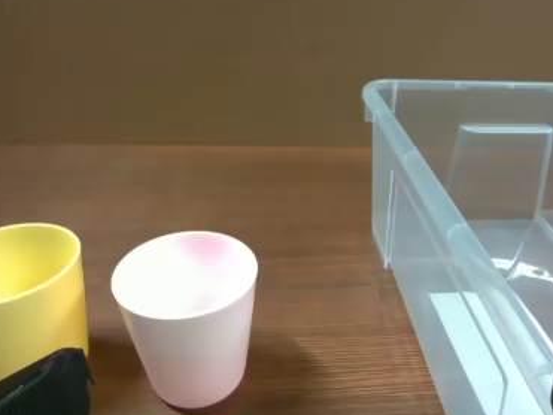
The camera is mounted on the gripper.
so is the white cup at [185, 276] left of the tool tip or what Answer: yes
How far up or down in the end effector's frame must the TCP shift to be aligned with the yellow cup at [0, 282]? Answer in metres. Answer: It's 0.103 m down.
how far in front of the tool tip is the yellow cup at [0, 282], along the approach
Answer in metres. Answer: That'd be 0.172 m.
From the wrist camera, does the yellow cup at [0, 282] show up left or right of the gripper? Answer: Left, I think.
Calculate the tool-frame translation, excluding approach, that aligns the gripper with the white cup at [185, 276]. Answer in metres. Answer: It's 0.087 m left and 0.103 m down in the gripper's frame.
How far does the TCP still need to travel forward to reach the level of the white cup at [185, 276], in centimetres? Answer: 18.0 cm in the pointing direction.
